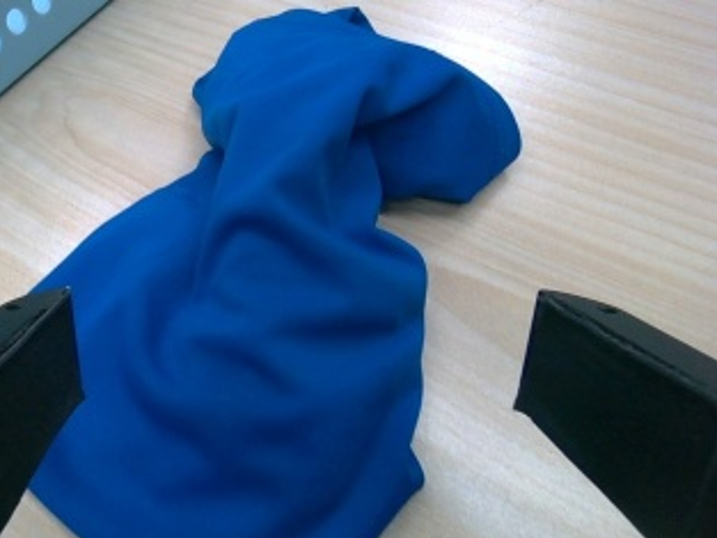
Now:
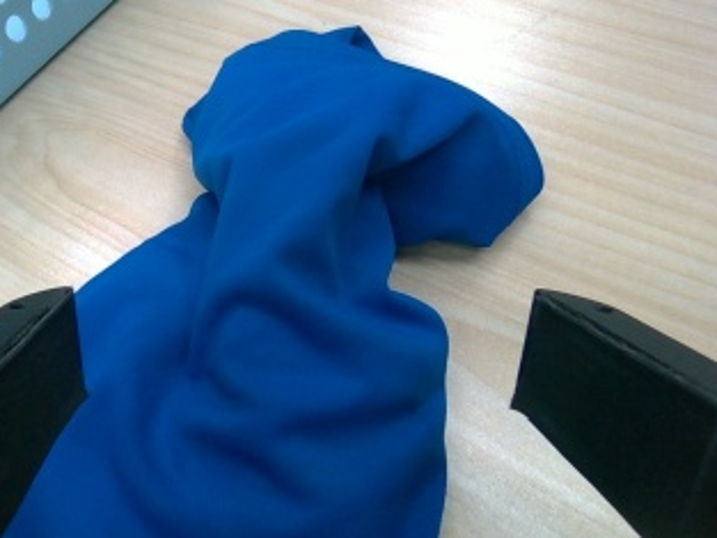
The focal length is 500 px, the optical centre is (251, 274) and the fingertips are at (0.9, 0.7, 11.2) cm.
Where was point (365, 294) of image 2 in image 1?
[354, 229]
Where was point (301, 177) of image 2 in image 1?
[297, 124]
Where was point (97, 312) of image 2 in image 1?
[108, 248]
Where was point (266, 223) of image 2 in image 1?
[266, 162]
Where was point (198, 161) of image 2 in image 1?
[206, 120]
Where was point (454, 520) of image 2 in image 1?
[429, 433]
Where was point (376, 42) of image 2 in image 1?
[373, 22]
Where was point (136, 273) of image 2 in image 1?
[146, 216]
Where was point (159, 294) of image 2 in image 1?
[167, 230]
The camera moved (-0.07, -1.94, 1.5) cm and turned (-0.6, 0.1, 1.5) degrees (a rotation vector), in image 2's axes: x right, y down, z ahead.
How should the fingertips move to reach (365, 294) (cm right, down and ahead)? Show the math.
Match in image 1: (354, 229)
Lens distortion: small
With the camera's turn undone = (354, 229) rotated by (0.6, -0.1, -1.5) degrees = (352, 221)
Parallax in y = 221 − 294 = -73 px
Pixels from centre = 221 − 274 = -53 px
Depth = (focal length × move down − pixels from centre × move ahead) ÷ parallax = (500 × (-1.94) − (-53) × 1.5) ÷ (-73) = (-970 − (-79.5)) ÷ (-73) = -890.5 ÷ (-73) = 12.2 cm
Right of the camera = (x − centre x) × depth ÷ focal length = (365 − 251) × 12.2 ÷ 500 = 2.8 cm
Down from the camera = (y − centre y) × depth ÷ focal length = (294 − 274) × 12.2 ÷ 500 = 0.5 cm
From the fingertips = (right, down, depth) − fingertips = (2.8, 0.5, 12.2) − (0.9, 0.7, 11.2) = (1.9, -0.2, 1.0) cm
If I closed now, would that point be between the fingertips? maybe
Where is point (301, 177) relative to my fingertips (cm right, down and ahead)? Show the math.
Match in image 1: (297, 124)
Lens distortion: small
With the camera's turn undone = (297, 124) rotated by (0.6, -0.1, -1.5) degrees = (292, 117)
Parallax in y = 117 − 177 = -60 px
Pixels from centre = 117 − 274 = -157 px
Depth = (focal length × move down − pixels from centre × move ahead) ÷ parallax = (500 × (-1.94) − (-157) × 1.5) ÷ (-60) = (-970 − (-235.5)) ÷ (-60) = -734.5 ÷ (-60) = 12.2 cm
Right of the camera = (x − centre x) × depth ÷ focal length = (301 − 251) × 12.2 ÷ 500 = 1.2 cm
Down from the camera = (y − centre y) × depth ÷ focal length = (177 − 274) × 12.2 ÷ 500 = -2.4 cm
From the fingertips = (right, down, depth) − fingertips = (1.2, -2.4, 12.2) − (0.9, 0.7, 11.2) = (0.3, -3.1, 1.0) cm
If I closed now, would that point be between the fingertips? no
